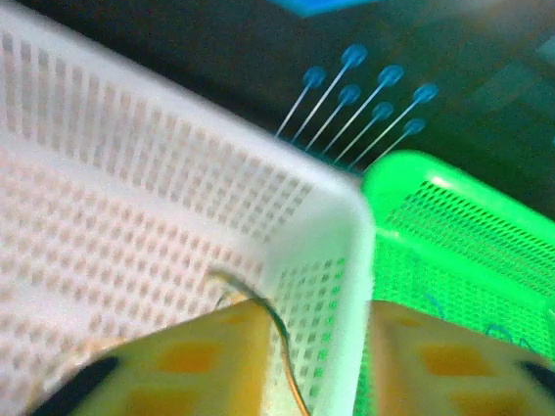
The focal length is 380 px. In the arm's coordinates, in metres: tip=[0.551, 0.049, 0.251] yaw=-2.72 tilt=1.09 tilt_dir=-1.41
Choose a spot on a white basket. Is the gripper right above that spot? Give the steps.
White basket: at (135, 186)
Where the gripper would land: (175, 379)
Error right in the image ≈ -0.058 m
Error up in the image ≈ 0.134 m
Image right, in the arm's axes = (cos(yaw), sin(yaw)) = (cos(-2.72), sin(-2.72)) = (-0.912, -0.409)
Image up, in the arm's axes = (-sin(yaw), cos(yaw)) = (0.409, -0.912)
Move = error right × image right + error up × image up = -0.058 × (-0.912, -0.409) + 0.134 × (0.409, -0.912) = (0.108, -0.098) m
New position = tip + move = (0.551, 0.049) + (0.108, -0.098) = (0.659, -0.049) m
Length of the move = √(0.108² + (-0.098)²) = 0.146 m
Lined up (within 0.02 m)? 0.146 ≥ 0.02, so no
